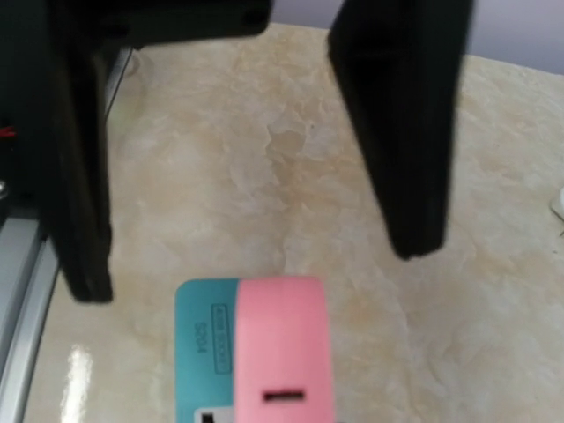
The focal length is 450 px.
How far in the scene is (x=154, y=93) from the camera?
0.339 metres

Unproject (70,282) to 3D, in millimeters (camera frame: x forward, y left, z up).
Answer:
(73, 36, -12)

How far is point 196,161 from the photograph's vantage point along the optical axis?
0.299m

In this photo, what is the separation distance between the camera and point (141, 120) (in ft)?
1.042

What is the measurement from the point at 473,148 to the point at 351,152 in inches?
4.48

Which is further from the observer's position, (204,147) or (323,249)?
(204,147)

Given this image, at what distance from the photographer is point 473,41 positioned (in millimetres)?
513

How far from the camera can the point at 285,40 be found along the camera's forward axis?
42.0cm

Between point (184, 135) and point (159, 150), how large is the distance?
0.023 m

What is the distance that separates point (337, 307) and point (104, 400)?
130 millimetres

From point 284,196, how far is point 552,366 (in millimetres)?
198

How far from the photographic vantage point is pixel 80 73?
0.324ft

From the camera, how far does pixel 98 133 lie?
9.8 cm

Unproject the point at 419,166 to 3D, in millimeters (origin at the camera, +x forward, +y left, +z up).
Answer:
(83, -27, 9)

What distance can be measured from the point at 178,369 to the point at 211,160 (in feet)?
0.519

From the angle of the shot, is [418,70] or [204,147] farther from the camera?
[204,147]

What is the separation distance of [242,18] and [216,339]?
13.1 cm

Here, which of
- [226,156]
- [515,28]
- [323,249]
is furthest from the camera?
[515,28]

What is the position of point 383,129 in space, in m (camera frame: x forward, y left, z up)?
(0.104, -0.025, 0.020)

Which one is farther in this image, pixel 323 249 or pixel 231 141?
pixel 231 141

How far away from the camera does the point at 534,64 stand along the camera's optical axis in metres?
0.537

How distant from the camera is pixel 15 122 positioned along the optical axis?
0.215 ft

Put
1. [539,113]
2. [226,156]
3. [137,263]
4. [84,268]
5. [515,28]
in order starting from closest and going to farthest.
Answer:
[84,268]
[137,263]
[226,156]
[539,113]
[515,28]
